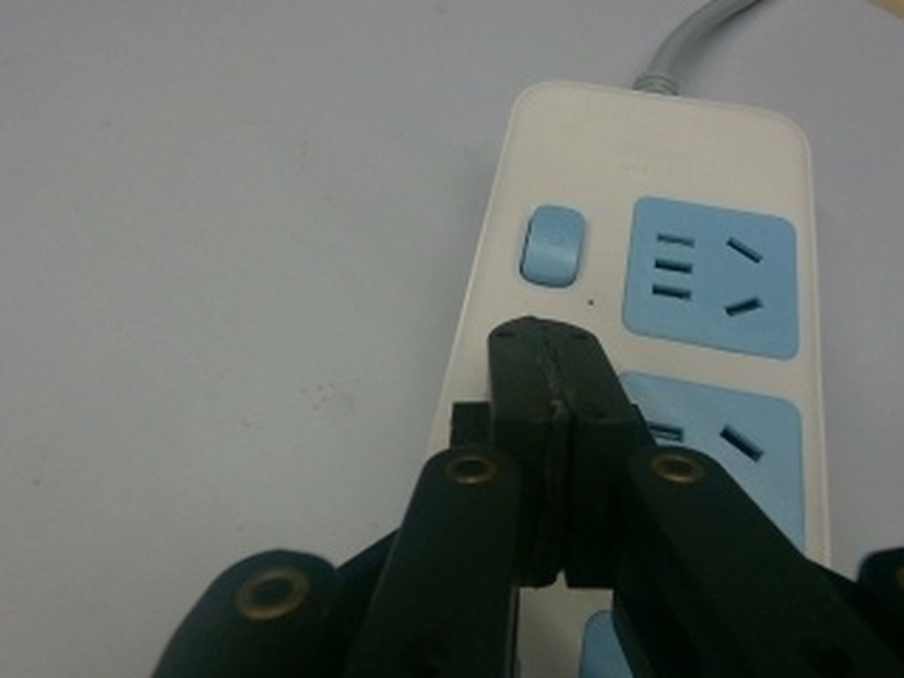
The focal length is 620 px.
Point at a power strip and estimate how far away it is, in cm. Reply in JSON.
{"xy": [648, 241], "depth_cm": 12.6}
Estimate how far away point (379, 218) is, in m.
0.167
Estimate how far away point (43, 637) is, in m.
0.120
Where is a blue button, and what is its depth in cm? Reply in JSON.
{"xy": [555, 224], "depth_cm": 12.7}
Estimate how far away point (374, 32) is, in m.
0.201
